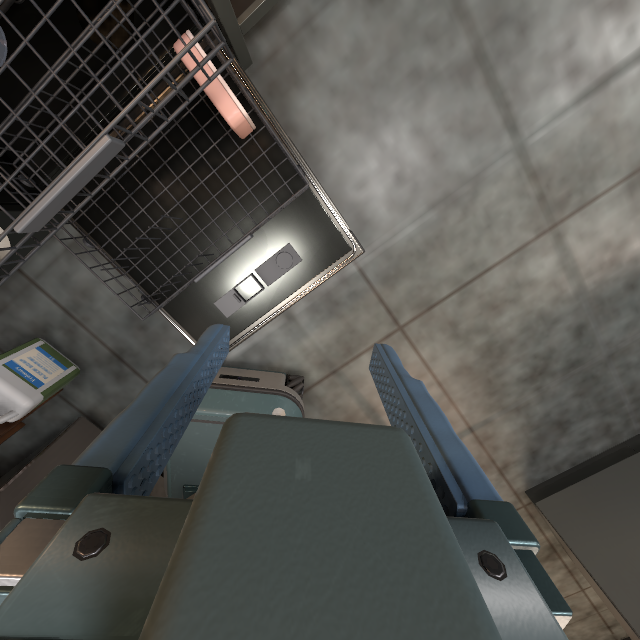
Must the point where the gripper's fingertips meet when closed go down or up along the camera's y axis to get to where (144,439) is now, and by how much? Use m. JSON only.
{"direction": "down", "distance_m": 0.017}

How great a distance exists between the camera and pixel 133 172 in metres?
0.723

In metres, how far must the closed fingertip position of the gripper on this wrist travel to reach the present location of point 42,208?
0.426

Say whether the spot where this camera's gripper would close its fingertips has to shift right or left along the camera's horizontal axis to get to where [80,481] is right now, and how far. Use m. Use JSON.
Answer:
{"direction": "left", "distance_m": 0.041}

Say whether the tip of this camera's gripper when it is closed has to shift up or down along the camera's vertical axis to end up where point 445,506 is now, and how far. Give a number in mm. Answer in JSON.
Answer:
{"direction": "down", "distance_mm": 35}

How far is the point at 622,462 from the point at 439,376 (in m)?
0.900

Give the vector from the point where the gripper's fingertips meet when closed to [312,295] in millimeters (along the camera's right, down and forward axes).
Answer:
(-17, -105, 896)

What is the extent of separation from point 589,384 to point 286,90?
5.296 ft

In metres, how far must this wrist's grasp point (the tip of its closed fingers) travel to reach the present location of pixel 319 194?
0.683

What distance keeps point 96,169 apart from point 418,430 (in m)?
0.481

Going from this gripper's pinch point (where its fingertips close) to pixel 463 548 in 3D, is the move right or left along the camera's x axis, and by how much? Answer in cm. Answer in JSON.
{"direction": "right", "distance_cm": 3.7}

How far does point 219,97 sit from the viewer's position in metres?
0.558

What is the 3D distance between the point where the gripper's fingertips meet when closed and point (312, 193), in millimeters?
681

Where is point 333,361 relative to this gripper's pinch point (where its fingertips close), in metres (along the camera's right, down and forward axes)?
(0.064, 0.149, 0.994)

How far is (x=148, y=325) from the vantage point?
107.8cm

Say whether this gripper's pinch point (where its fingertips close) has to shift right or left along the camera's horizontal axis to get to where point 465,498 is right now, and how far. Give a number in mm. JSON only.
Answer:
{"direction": "right", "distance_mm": 49}

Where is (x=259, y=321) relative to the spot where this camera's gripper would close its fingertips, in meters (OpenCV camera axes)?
(-0.171, -0.011, 0.711)

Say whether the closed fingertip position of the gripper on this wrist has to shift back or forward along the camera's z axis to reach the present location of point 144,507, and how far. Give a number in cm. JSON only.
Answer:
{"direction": "back", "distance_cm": 11.5}

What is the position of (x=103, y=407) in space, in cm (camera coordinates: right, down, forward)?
(-88.2, 35.6, 119.3)

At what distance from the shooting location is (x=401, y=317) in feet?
3.636
